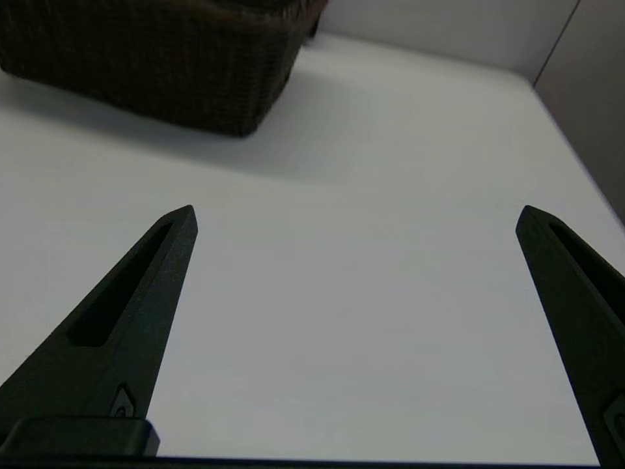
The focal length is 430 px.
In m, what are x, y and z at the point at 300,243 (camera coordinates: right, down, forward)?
(-0.010, 0.008, 0.337)

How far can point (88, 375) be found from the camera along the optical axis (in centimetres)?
6.7

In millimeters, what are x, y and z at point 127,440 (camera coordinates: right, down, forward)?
(-27, 30, 58)

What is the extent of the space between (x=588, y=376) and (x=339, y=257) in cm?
25.0

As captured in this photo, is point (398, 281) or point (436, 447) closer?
point (436, 447)

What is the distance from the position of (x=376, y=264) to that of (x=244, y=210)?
11.7 cm

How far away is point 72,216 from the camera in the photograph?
295 millimetres

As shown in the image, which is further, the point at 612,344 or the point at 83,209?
the point at 83,209

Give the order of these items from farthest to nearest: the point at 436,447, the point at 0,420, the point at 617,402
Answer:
the point at 436,447 > the point at 617,402 > the point at 0,420

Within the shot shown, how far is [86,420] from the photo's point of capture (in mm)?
60

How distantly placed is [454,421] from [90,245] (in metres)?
0.26

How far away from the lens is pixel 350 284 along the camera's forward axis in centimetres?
31.7

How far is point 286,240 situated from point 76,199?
16.8 cm

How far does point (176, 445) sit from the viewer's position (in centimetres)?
19.6

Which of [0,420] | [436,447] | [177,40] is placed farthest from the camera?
[177,40]

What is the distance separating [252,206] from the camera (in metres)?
0.36

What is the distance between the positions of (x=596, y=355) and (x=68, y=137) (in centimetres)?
41.6

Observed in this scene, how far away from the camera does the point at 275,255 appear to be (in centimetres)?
32.0

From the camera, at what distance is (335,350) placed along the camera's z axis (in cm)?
26.6

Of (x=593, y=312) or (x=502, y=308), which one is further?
(x=502, y=308)

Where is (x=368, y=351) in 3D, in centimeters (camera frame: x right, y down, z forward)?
(3.6, 7.6, 27.3)

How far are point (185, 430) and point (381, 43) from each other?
0.65m

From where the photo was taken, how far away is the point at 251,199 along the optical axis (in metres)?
0.37
